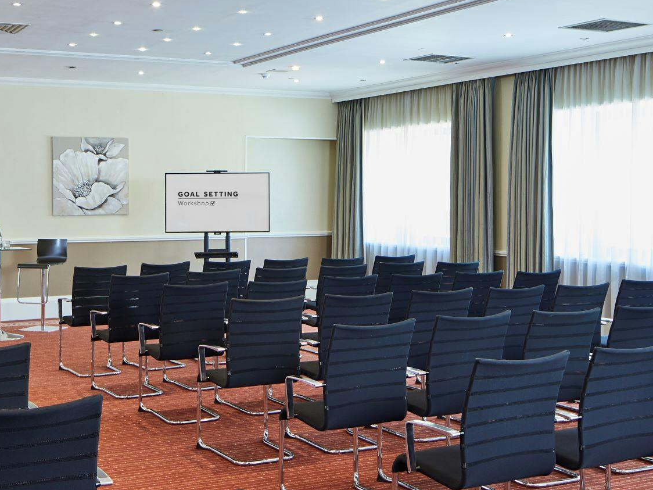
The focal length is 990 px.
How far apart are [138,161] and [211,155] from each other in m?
1.21

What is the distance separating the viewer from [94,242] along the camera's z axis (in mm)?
14686

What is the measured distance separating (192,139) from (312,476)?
408 inches

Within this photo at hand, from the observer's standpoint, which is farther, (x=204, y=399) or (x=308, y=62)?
(x=308, y=62)

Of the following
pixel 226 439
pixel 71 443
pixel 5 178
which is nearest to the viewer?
pixel 71 443

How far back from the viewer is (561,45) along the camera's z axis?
452 inches

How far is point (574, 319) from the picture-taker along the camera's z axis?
5.57m

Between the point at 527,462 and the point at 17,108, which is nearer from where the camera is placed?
the point at 527,462

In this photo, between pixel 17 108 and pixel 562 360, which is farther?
pixel 17 108

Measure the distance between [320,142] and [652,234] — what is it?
705cm

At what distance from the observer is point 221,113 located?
51.5 feet

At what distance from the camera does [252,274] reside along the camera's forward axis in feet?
54.1

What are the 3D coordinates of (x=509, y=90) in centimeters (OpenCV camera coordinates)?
(242, -203, 1338)

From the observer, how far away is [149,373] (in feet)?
30.2

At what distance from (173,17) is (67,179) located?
5.44 meters

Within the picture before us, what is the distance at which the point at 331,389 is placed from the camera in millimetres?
4894

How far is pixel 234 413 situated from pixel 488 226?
22.3 ft

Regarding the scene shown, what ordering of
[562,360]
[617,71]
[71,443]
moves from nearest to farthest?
[71,443] → [562,360] → [617,71]

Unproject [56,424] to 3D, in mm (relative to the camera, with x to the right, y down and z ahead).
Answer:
(-831, 553, 2994)

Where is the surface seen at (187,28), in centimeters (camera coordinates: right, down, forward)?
(-145, -223, 1036)

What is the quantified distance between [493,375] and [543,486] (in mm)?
1936

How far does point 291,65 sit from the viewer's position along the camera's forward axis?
43.2ft

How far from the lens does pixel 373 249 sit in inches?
627
